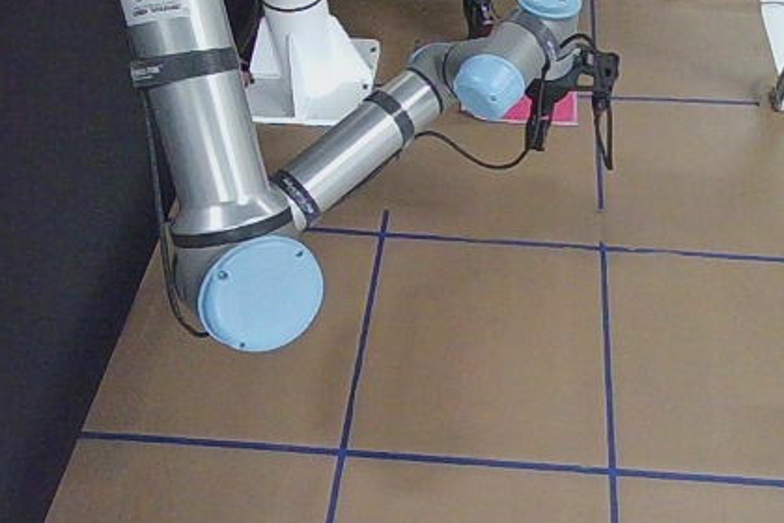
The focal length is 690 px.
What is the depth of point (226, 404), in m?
1.067
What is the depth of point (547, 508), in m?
0.977
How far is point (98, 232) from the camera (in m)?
1.201
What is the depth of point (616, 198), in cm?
130.4
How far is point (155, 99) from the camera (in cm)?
61.3
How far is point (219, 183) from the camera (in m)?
0.631
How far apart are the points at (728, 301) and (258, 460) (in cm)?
80.3
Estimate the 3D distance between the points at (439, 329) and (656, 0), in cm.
103.7
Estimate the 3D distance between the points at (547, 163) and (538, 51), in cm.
54.3
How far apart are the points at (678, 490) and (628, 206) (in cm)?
52.8
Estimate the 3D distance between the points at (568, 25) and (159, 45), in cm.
46.6
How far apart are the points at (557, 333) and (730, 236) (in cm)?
38.9
